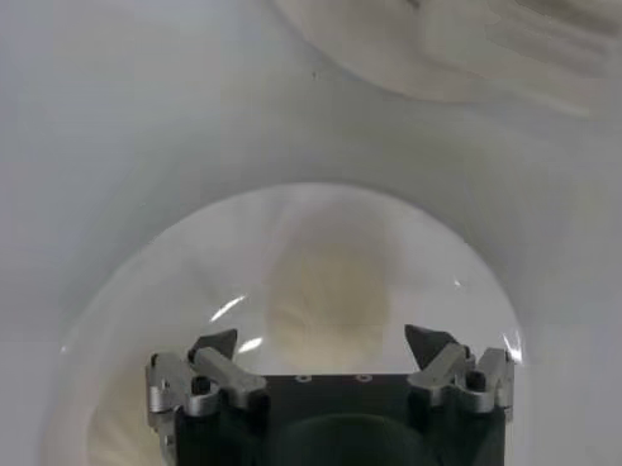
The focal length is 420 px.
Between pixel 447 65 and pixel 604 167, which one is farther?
pixel 604 167

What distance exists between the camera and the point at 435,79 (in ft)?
0.957

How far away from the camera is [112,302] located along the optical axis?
22.3cm

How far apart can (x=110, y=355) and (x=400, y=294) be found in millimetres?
181

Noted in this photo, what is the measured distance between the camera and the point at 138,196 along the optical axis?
0.244m

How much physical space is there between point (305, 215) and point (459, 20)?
0.596 ft

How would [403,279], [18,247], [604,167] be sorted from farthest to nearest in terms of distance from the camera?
[604,167] > [403,279] > [18,247]

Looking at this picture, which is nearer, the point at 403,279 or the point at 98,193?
the point at 98,193

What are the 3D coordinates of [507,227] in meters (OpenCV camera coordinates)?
(0.145, -0.004, 0.310)

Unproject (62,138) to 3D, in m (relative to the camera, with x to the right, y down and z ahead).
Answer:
(-0.141, -0.053, 0.234)

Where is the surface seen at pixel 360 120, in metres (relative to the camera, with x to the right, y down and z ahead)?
(0.033, -0.074, 0.279)

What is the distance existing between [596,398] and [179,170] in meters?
0.365

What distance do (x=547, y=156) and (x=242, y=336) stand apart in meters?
0.261

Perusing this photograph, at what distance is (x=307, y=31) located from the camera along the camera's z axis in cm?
26.7

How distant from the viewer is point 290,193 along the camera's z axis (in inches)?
9.41

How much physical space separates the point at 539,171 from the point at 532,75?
7.2 centimetres

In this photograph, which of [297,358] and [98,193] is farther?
[297,358]

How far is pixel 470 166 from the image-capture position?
0.301 metres

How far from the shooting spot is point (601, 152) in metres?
0.332

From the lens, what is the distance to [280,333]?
0.860 feet

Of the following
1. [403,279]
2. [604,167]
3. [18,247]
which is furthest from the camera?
[604,167]

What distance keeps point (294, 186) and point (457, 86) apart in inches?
5.84

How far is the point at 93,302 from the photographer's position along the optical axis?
22.0 cm
